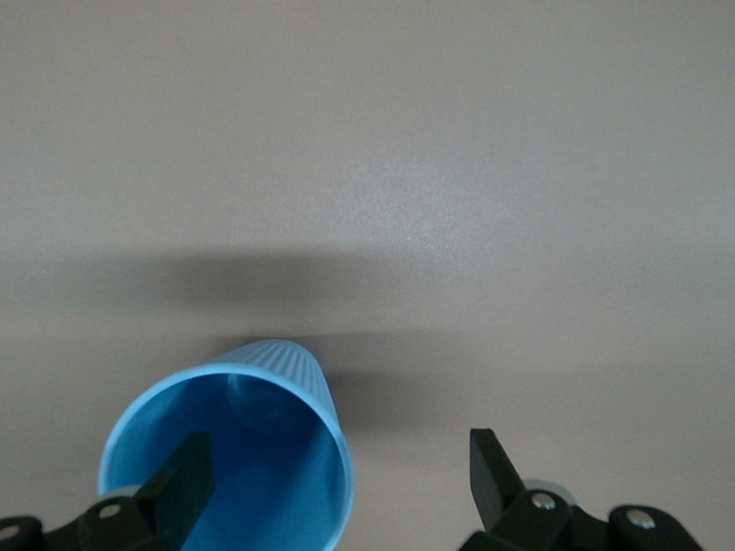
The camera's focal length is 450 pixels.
<question>Am I, at my fingertips, closer than 71 millimetres to the cup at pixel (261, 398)? True or false?</question>
<answer>false</answer>
